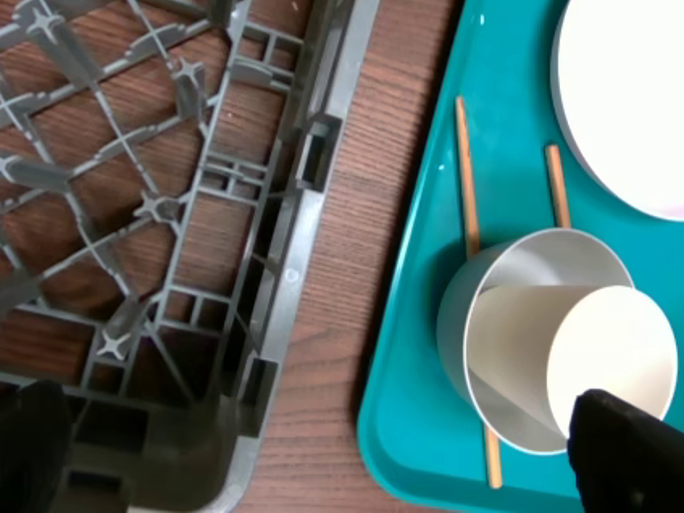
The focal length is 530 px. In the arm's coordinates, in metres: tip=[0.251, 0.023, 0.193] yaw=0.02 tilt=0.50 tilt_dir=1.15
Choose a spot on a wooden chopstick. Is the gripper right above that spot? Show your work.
Wooden chopstick: at (494, 471)
Going straight down, the gripper lands at: (254, 308)
Gap right in the image ≈ 0.156 m
Gap up in the image ≈ -0.119 m
Image right, in the arm's axes = (cos(yaw), sin(yaw)) = (cos(0.02), sin(0.02)) = (1.000, 0.020)
Image up, in the arm's axes = (-sin(yaw), cos(yaw)) = (-0.020, 1.000)
Move = gap right × image right + gap up × image up = 0.156 × (1.000, 0.020) + (-0.119) × (-0.020, 1.000) = (0.158, -0.116) m
Target = tip + move = (0.251, 0.023) + (0.158, -0.116) = (0.409, -0.093) m
Length of the move = √(0.158² + (-0.116)²) = 0.196 m
Lined up (within 0.02 m)? 0.196 ≥ 0.02, so no
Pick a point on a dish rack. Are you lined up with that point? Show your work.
Dish rack: at (171, 344)
Going straight down, the gripper lands at: (254, 308)
Gap right in the image ≈ -0.036 m
Gap up in the image ≈ -0.031 m
Image right, in the arm's axes = (cos(yaw), sin(yaw)) = (cos(0.02), sin(0.02)) = (1.000, 0.020)
Image up, in the arm's axes = (-sin(yaw), cos(yaw)) = (-0.020, 1.000)
Move = gap right × image right + gap up × image up = -0.036 × (1.000, 0.020) + (-0.031) × (-0.020, 1.000) = (-0.035, -0.032) m
Target = tip + move = (0.251, 0.023) + (-0.035, -0.032) = (0.216, -0.009) m
Length of the move = √((-0.035)² + (-0.032)²) = 0.047 m
Lined up (within 0.02 m)? 0.047 ≥ 0.02, so no
